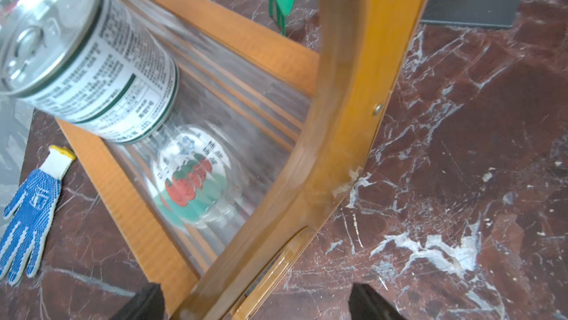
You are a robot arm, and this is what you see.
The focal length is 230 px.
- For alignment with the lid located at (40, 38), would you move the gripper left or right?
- left
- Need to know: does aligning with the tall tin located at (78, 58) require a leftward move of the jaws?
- yes
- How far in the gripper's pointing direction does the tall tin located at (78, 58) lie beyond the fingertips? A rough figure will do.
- roughly 2 inches
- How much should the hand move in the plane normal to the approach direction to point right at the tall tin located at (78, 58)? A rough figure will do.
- 3 inches left, 3 inches up
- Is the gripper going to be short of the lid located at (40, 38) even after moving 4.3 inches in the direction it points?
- no
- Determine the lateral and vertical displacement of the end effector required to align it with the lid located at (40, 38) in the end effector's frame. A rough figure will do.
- 4 inches left, 4 inches up
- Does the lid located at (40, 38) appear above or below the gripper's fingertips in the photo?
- above
